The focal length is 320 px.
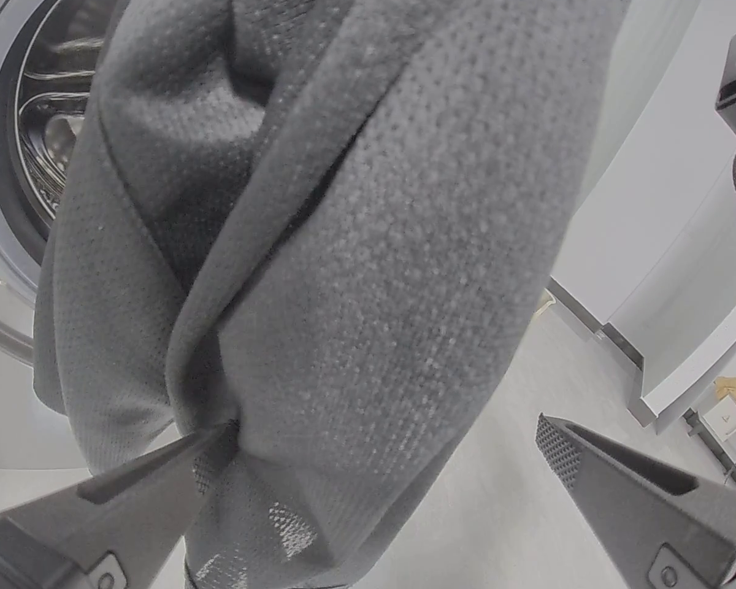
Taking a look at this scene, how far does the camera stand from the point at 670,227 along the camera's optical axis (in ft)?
5.20

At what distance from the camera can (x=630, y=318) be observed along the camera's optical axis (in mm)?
1937

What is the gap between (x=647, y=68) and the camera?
48.52 inches

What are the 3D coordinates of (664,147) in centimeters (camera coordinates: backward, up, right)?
(-151.0, 96.3, 203.5)

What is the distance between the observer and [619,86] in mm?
1213

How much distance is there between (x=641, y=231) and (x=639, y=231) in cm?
1.8

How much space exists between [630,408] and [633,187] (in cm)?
148.2

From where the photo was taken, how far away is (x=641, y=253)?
5.737 feet

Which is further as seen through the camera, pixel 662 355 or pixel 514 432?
pixel 662 355

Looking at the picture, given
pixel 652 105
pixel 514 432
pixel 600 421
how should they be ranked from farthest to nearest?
pixel 652 105 > pixel 600 421 > pixel 514 432

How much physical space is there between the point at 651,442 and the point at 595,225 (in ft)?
4.88

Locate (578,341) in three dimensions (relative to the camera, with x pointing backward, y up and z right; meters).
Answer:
(-1.703, -0.306, 1.265)

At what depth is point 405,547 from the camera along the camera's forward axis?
19.17 inches

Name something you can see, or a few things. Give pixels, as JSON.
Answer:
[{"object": "garment", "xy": [343, 162]}]

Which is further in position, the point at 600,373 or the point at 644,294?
the point at 644,294

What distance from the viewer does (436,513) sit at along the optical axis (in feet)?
1.86

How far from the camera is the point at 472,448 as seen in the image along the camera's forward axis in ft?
2.44

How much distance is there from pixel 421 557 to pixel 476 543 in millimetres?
140
